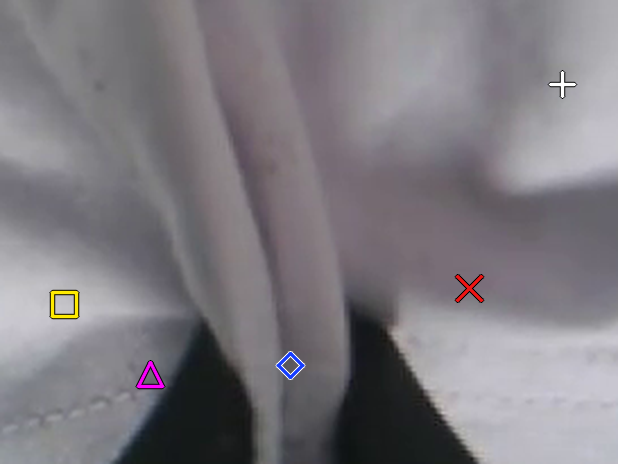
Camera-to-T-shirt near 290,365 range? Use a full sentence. Along the camera's viewing axis, the T-shirt near 290,365 is 0.106 meters out.
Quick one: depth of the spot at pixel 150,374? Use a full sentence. The spot at pixel 150,374 lies at roughly 0.122 meters from the camera.
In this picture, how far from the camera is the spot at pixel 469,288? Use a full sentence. Measured from the camera, the spot at pixel 469,288 is 0.117 meters away.
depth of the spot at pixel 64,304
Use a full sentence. From the lens, the spot at pixel 64,304 is about 0.118 meters away.
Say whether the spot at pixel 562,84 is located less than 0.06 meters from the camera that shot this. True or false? False.
